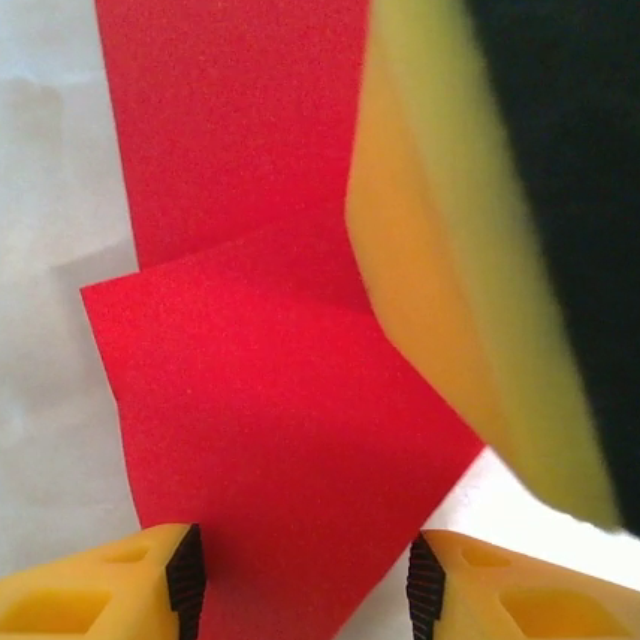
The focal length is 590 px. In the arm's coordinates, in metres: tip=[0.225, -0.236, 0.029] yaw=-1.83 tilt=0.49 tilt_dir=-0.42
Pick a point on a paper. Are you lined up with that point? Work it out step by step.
Paper: pixel (253, 411)
Where the gripper would land: (301, 531)
Gap right in the image ≈ -0.009 m
Gap up in the image ≈ 0.022 m
Image right, in the arm's axes = (cos(yaw), sin(yaw)) = (cos(-1.83), sin(-1.83)) = (-0.256, -0.967)
Image up, in the arm's axes = (-sin(yaw), cos(yaw)) = (0.967, -0.256)
Move = gap right × image right + gap up × image up = -0.009 × (-0.256, -0.967) + 0.022 × (0.967, -0.256) = (0.024, 0.003) m
Goal = tip + move = (0.225, -0.236) + (0.024, 0.003) = (0.249, -0.233) m
Length of the move = √(0.024² + 0.003²) = 0.024 m
Lined up (within 0.02 m)? 0.024 ≥ 0.02, so no
